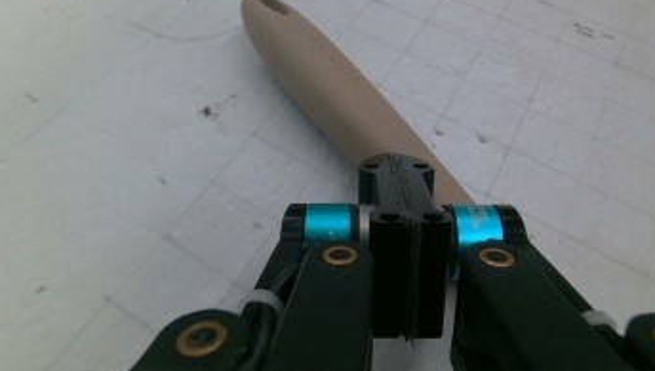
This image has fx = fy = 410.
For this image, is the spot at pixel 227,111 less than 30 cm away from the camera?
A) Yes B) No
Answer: A
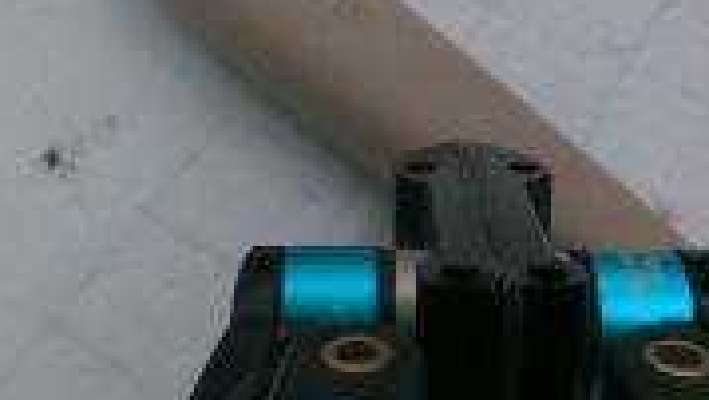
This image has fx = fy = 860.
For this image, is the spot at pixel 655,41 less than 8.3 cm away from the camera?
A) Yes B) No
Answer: B
